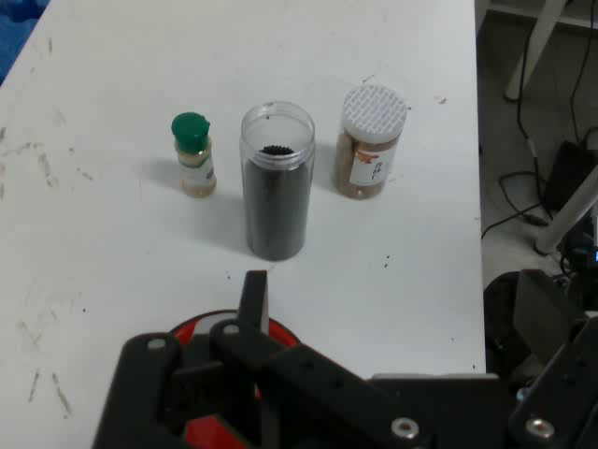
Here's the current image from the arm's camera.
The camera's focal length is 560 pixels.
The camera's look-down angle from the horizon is 59°.
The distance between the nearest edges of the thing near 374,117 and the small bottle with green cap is 0.129 meters.
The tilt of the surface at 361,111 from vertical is 88°.
